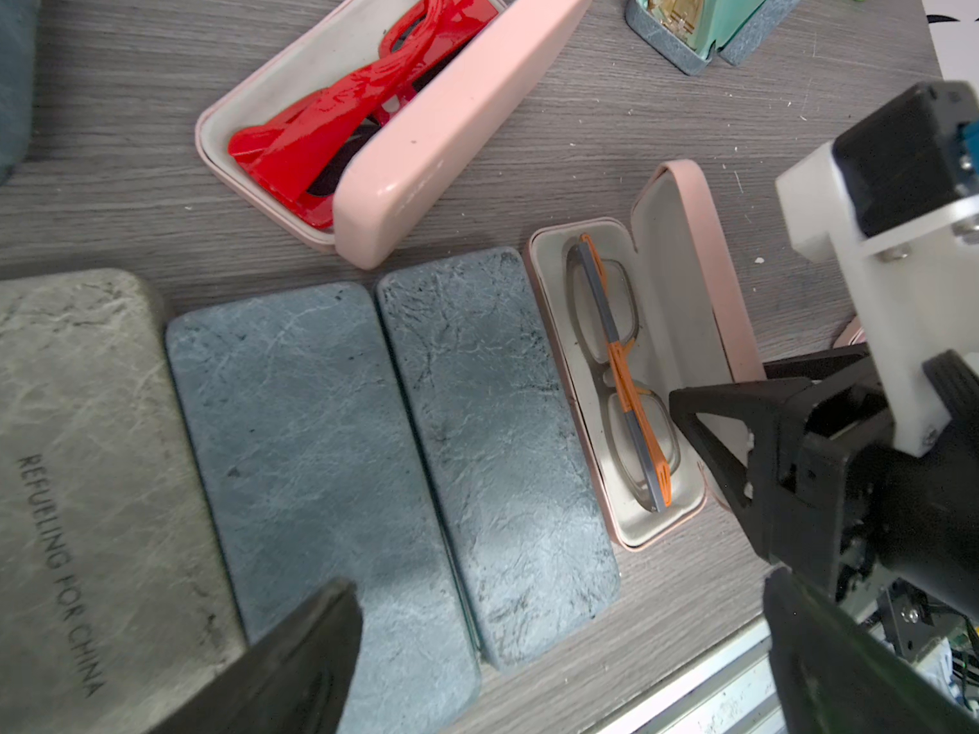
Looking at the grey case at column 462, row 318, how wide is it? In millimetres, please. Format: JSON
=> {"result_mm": 63}
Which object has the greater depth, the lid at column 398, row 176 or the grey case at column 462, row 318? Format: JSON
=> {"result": "grey case"}
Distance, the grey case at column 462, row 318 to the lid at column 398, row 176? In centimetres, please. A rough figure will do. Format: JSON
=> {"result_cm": 6}
